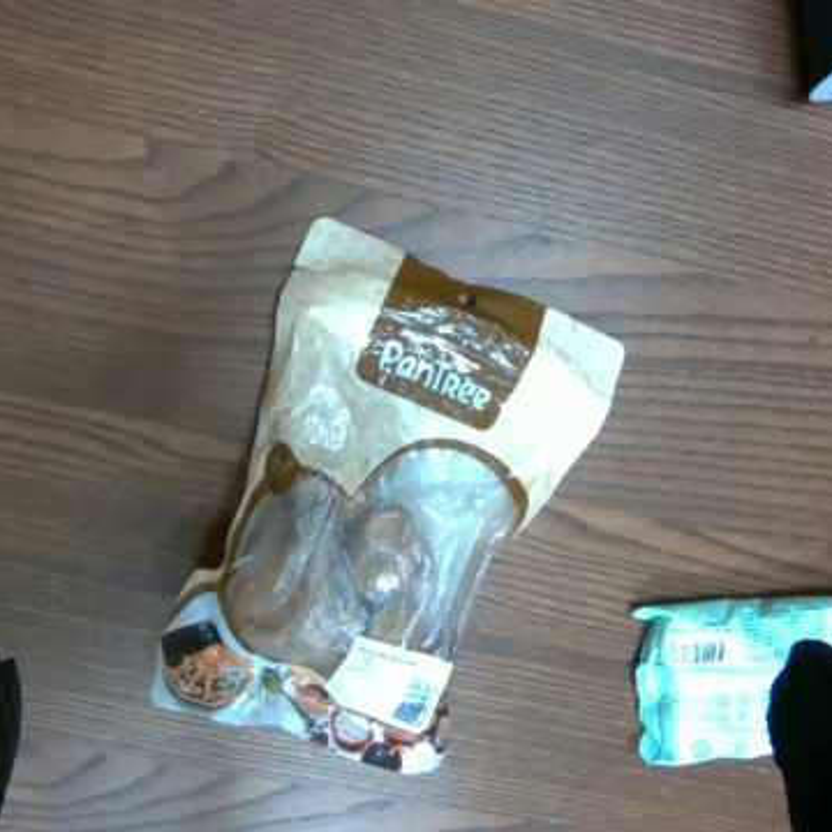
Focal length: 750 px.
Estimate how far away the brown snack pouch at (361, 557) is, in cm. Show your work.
Physical size: about 21.4 cm
Edges: (291, 731), (470, 288)
Size in pixels = sqrt((470 - 291)^2 + (731 - 288)^2) = 478 px
Distance = focal length * physical size / size in pixels = 750 * 21.4 / 478 = 33.6 cm
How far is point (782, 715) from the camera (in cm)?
9.2
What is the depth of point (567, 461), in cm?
34.9
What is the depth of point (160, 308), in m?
0.339
